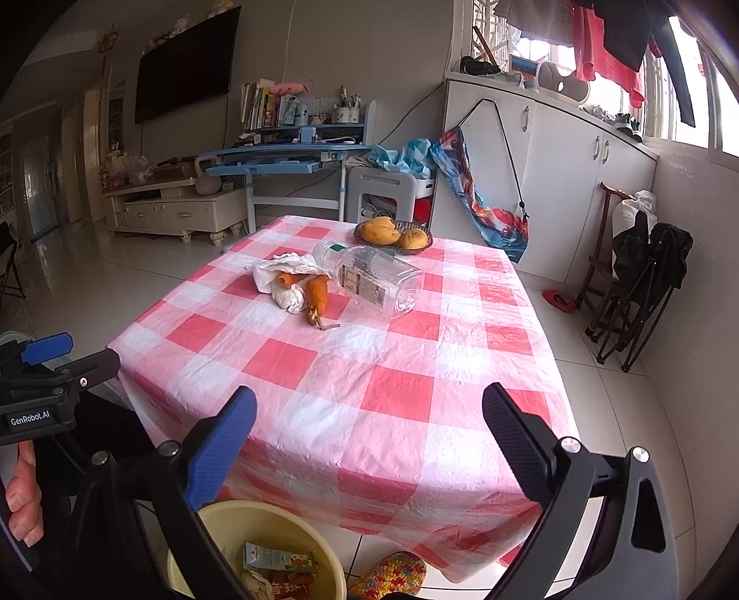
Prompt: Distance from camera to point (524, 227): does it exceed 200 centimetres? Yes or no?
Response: No.

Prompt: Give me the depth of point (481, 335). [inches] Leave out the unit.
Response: 11.9

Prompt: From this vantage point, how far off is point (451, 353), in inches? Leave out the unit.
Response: 10.9

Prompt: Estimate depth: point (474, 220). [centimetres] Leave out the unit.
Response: 116.5

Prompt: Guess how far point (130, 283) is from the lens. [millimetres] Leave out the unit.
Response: 1119

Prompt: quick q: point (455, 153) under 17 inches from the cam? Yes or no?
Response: No.

